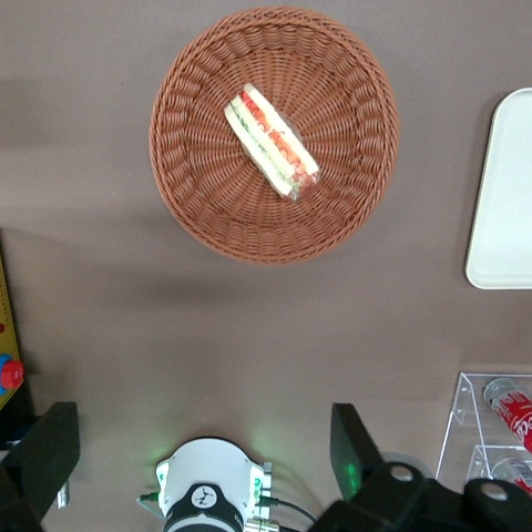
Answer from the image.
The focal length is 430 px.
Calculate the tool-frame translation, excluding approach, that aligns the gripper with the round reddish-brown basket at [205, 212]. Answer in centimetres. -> Shift 3.1cm left and 6.2cm up.
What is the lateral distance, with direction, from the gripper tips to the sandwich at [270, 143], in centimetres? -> About 4.8cm right, I think.
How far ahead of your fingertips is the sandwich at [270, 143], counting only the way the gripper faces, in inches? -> 13.1in ahead.
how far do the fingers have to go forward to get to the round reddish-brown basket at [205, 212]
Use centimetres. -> Roughly 42.3cm ahead of the tips.
